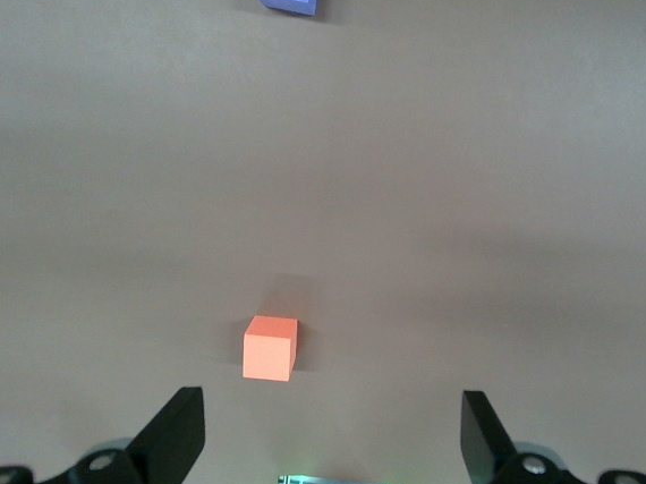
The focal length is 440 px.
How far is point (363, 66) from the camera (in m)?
0.528
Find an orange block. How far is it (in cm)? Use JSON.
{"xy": [270, 336], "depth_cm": 55.6}
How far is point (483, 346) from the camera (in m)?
0.625
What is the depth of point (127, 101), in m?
0.535
